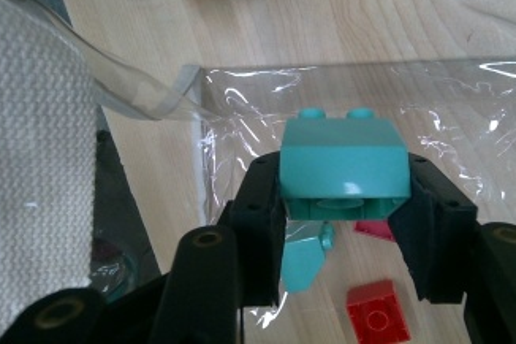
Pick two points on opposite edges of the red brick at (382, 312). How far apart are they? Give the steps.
Actual span: about 3.1 cm
Endpoints: (352, 323), (400, 307)
Span in pixels = sqrt((400 - 352)^2 + (323 - 307)^2) = 51 px
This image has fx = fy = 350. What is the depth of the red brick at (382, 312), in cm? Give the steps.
Distance = focal length * actual span / span in pixels = 350 * 3.1 / 51 = 21.3 cm
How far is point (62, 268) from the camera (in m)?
0.112
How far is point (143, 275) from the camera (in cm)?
25.4
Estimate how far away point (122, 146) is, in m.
0.243
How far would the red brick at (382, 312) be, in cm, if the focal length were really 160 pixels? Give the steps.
Distance = focal length * actual span / span in pixels = 160 * 3.1 / 51 = 9.7 cm
